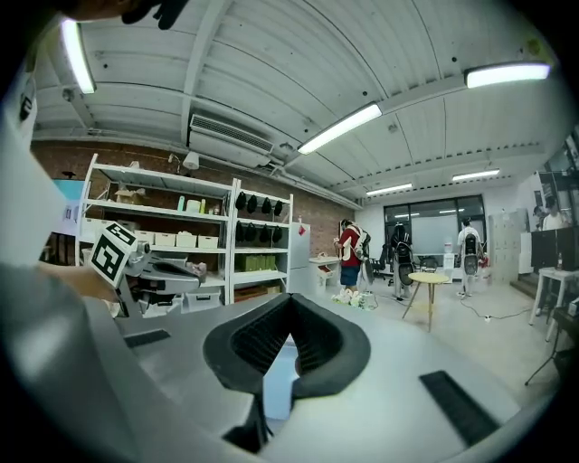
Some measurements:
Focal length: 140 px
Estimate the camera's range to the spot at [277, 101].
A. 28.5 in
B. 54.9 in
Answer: B
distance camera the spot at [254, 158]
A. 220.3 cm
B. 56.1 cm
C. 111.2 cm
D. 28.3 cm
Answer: A
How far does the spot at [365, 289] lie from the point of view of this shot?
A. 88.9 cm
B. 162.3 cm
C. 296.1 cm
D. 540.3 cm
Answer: C
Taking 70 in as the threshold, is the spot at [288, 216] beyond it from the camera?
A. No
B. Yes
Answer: B
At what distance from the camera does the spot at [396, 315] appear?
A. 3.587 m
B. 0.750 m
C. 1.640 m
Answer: C
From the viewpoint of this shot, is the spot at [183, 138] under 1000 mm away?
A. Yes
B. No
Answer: B
